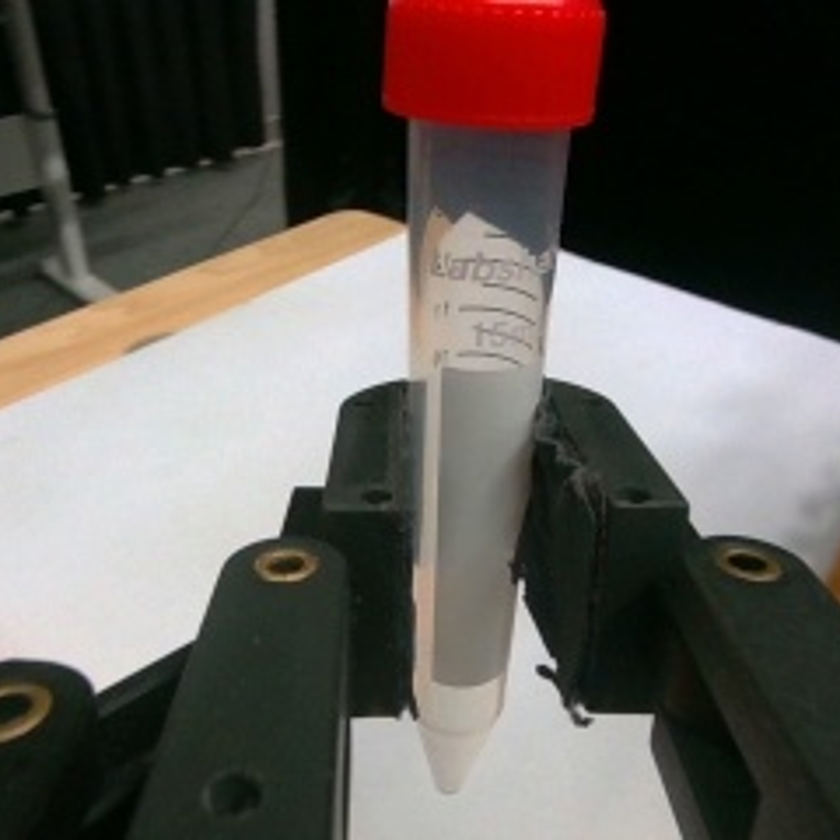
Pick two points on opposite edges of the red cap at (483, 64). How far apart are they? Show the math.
True size: about 1.8 cm
Edges: (386, 64), (596, 64)
Size in the image = 596 - 386 = 210 px
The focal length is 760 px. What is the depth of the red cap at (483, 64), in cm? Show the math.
Depth = focal length * true size / size in the image = 760 * 1.8 / 210 = 6.5 cm
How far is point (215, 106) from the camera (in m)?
2.349
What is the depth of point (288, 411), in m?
0.367
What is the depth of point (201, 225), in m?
2.074
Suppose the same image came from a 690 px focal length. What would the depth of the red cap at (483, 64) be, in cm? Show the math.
Depth = focal length * true size / size in the image = 690 * 1.8 / 210 = 5.9 cm
